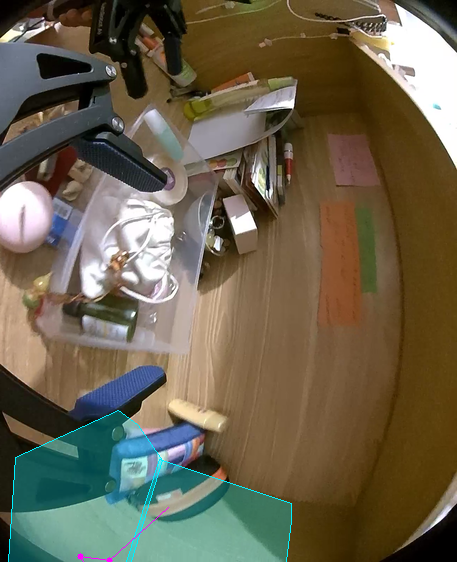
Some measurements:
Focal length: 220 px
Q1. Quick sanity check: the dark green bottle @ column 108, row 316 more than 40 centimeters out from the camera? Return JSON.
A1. {"estimate": false}

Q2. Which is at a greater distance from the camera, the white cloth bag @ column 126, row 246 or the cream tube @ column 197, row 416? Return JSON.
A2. {"estimate": "cream tube"}

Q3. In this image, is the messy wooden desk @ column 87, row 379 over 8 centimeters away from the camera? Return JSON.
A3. {"estimate": true}

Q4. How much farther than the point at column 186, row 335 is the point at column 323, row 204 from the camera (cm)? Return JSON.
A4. {"estimate_cm": 8.0}

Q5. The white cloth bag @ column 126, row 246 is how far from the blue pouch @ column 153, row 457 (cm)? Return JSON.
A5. {"estimate_cm": 25.2}

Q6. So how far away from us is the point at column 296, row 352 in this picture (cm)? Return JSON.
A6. {"estimate_cm": 29.2}

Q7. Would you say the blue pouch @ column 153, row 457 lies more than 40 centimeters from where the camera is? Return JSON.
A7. {"estimate": false}

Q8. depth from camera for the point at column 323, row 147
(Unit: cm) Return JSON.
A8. {"estimate_cm": 35.0}

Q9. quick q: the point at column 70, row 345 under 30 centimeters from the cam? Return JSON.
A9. {"estimate": true}

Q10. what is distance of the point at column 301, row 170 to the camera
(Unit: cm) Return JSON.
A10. {"estimate_cm": 36.3}

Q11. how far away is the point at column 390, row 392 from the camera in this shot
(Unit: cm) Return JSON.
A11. {"estimate_cm": 20.3}

